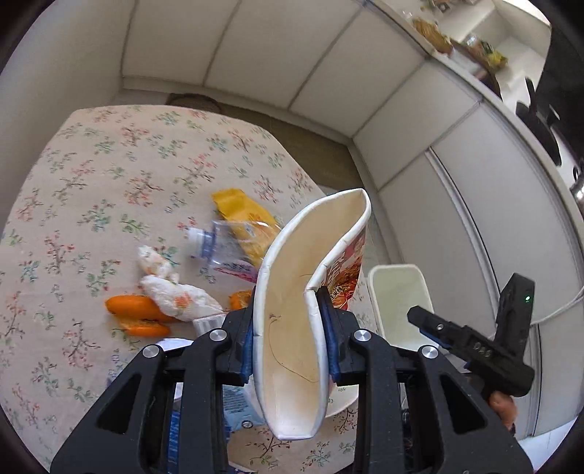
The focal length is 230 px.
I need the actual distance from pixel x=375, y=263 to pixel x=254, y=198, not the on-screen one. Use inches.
~25.7 in

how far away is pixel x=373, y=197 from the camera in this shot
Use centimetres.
About 101.3 cm from the camera.

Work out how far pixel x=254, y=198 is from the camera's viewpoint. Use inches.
Roughly 13.8 in from the viewpoint.

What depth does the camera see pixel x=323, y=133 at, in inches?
43.2 in or so.

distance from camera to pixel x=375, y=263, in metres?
Looks like 0.849 m.

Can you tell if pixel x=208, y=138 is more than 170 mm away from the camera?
Yes

